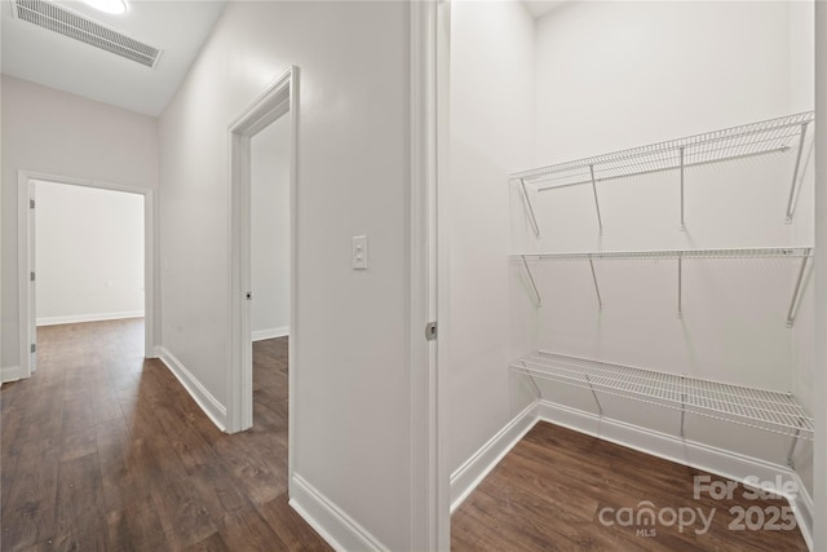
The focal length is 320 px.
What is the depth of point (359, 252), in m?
1.187
